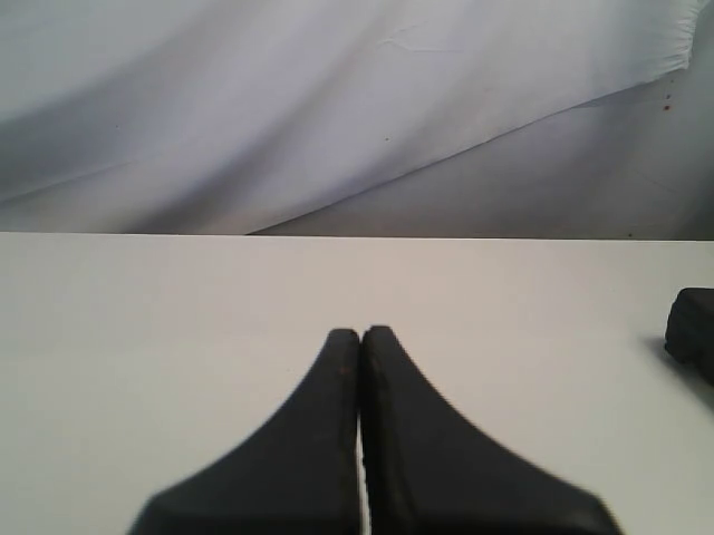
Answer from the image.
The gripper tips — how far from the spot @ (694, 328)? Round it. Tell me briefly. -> Around 44 centimeters, I'd say.
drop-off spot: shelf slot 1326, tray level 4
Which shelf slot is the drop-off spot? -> Slot 1326
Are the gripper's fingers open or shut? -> Almost fully shut
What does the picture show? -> A dark two-fingered gripper points over a mostly bare, pale tabletop, with a black object at the right edge and a whitish fabric sheet hanging behind.
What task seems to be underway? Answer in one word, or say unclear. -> Unclear
